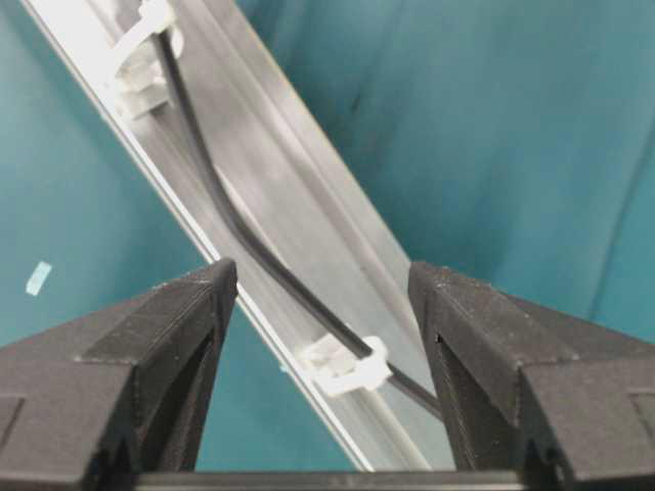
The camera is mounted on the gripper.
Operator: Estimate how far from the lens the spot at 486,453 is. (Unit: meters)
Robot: 0.12 meters
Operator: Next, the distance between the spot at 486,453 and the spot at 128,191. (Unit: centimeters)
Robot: 18 centimeters
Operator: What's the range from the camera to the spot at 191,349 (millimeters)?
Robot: 121 millimeters
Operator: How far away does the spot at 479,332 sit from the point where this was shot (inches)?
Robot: 4 inches
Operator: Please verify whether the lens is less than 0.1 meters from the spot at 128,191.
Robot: no
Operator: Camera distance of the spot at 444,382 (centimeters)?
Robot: 14 centimeters
